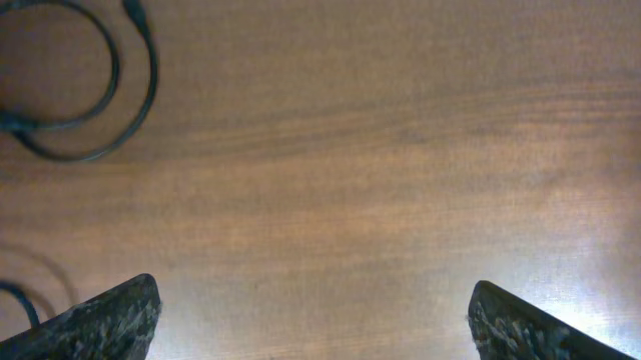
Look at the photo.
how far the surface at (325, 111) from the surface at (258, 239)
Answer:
About 13.0 centimeters.
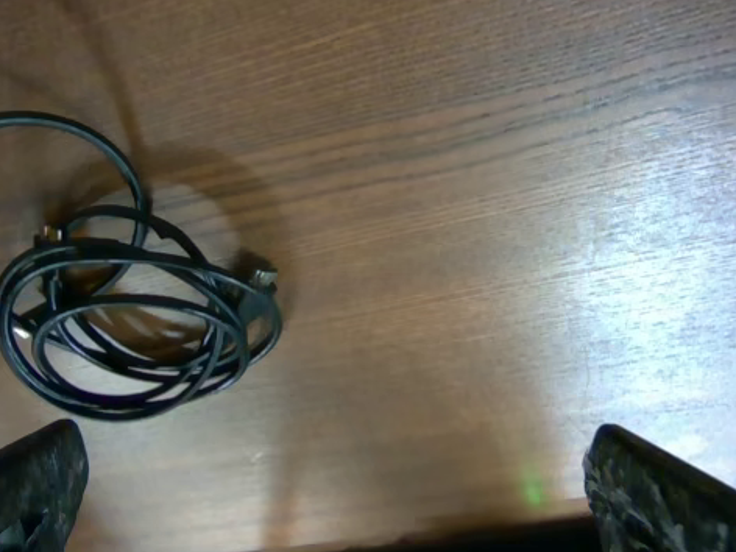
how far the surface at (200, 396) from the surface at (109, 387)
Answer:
About 6.8 centimeters.
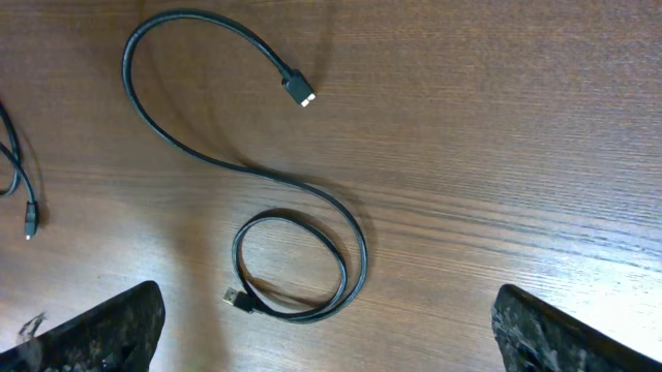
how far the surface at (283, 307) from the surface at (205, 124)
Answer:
About 18.5 centimeters.
